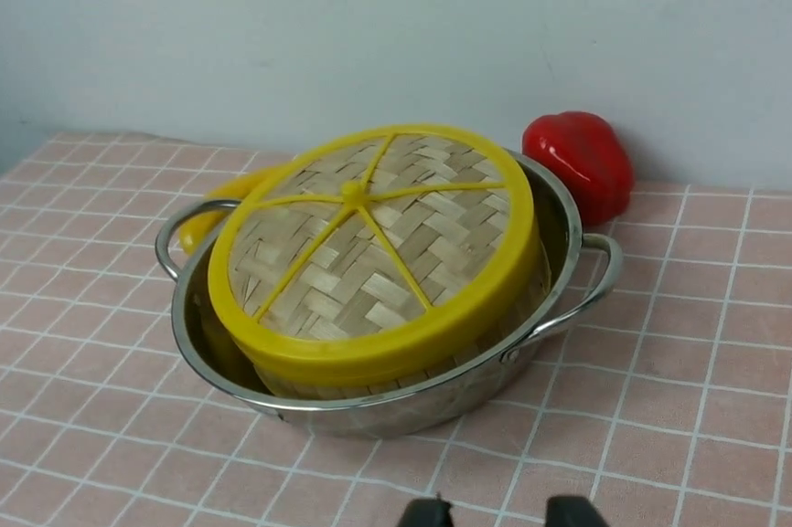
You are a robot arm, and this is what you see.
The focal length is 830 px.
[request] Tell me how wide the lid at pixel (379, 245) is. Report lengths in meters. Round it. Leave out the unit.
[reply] 0.21
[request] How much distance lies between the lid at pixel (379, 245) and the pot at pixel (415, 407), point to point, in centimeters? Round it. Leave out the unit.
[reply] 11
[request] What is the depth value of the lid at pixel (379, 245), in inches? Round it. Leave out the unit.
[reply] 20
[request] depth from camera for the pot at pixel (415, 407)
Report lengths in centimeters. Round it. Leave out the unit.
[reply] 48
